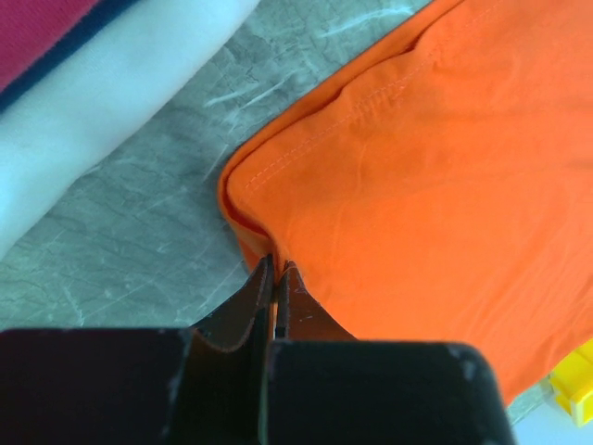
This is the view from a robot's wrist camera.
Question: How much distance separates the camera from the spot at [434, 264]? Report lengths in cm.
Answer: about 26.8 cm

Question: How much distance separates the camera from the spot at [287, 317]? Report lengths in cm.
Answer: about 8.7 cm

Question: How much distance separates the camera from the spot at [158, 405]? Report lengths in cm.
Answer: about 3.1 cm

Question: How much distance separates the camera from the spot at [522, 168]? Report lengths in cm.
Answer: about 25.2 cm

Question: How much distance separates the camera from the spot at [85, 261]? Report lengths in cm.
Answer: about 16.2 cm

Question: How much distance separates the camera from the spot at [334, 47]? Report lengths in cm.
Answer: about 15.6 cm

